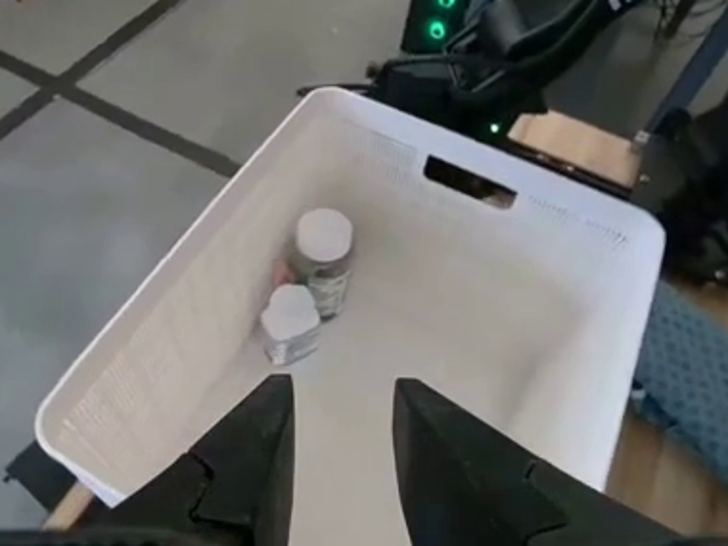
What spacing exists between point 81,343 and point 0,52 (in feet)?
4.272

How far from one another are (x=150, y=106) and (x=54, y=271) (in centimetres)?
72.7

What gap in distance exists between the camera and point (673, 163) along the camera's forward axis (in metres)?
0.838

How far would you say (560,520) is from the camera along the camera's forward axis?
0.204 ft

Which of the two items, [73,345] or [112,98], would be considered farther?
[112,98]

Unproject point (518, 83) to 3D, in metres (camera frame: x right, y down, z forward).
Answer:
(0.122, -0.152, 0.524)

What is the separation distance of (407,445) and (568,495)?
0.112 ft

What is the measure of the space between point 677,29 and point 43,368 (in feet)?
8.590

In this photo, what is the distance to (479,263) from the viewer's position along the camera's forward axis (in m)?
0.581

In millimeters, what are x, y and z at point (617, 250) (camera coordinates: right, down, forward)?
(194, -17, 504)

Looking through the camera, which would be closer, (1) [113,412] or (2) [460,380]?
(1) [113,412]

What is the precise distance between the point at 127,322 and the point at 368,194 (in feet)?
0.900

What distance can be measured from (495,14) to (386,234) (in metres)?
0.210

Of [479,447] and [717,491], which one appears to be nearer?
[479,447]

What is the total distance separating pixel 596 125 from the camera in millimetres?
2223

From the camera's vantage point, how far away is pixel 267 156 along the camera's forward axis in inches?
19.31

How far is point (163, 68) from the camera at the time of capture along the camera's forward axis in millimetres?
2188

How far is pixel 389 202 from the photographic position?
0.582 m

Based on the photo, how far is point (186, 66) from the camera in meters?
2.213

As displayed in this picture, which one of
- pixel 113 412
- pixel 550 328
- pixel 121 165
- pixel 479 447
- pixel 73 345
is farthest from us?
pixel 121 165

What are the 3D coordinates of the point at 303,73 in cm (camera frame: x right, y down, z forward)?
(-22.3, -71.7, 226.4)

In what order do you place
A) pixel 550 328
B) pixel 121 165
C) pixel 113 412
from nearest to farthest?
pixel 113 412 → pixel 550 328 → pixel 121 165

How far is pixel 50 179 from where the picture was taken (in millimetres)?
1801
